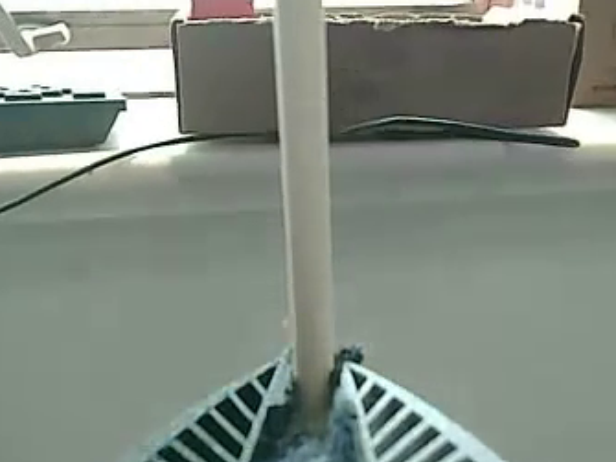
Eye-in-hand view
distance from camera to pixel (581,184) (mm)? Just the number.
416
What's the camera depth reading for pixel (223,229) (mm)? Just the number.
410
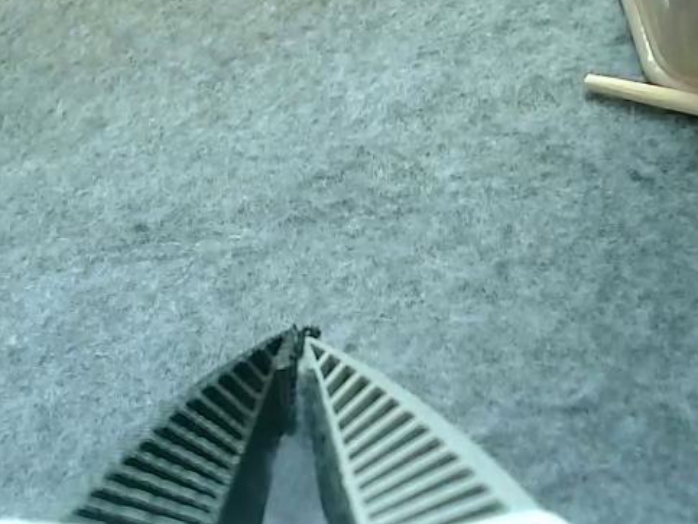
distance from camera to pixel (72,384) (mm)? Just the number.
216
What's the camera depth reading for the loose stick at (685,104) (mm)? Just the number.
185
